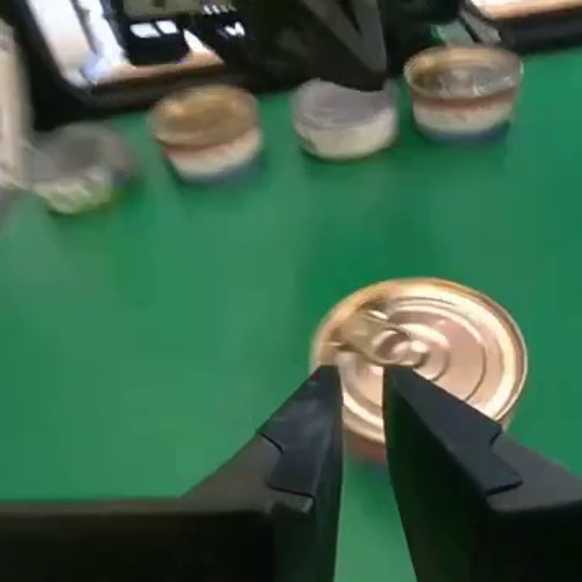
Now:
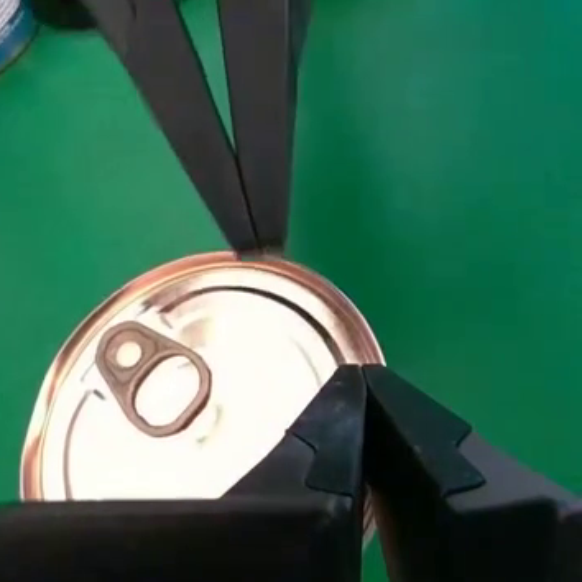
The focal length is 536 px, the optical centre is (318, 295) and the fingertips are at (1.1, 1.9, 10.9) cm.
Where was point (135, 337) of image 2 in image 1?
[362, 322]
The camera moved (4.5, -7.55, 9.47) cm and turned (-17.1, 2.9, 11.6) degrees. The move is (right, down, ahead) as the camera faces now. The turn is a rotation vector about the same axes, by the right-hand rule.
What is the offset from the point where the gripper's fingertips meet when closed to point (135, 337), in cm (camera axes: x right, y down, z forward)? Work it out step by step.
In image 1: (362, 322)
Lens distortion: small
Without the rotation = (362, 322) rotated by (17.1, -2.9, -11.6) degrees = (324, 153)
Disparity in x = 324 − 135 = 189 px
Pixels from centre = 324 − 318 = 6 px
Depth = (focal length × move right − pixels from centre × move ahead) / disparity = (536 × 4.5 − 6 × 9.47) / 189 = (2412 − 56.82) / 189 = 2355.18 / 189 = 12.5 cm
Right of the camera = (x − centre x) × depth / focal length = (135 − 318) × 12.5 / 536 = -4.3 cm
Down from the camera = (y − centre y) × depth / focal length = (337 − 295) × 12.5 / 536 = 1.0 cm
From the fingertips = (right, down, depth) − fingertips = (-4.3, 1.0, 12.5) − (1.1, 1.9, 10.9) = (-5.4, -0.9, 1.6) cm
Between the fingers? no
